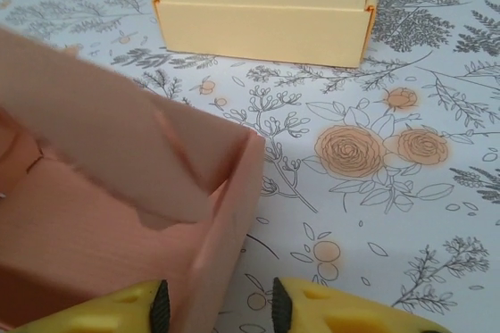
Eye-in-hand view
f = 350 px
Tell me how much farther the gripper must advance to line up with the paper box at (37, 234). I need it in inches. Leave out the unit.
3.4
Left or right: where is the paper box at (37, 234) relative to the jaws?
left
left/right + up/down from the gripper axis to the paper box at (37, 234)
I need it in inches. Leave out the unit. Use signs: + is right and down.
(-3.9, 1.8)
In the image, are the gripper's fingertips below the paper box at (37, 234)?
yes
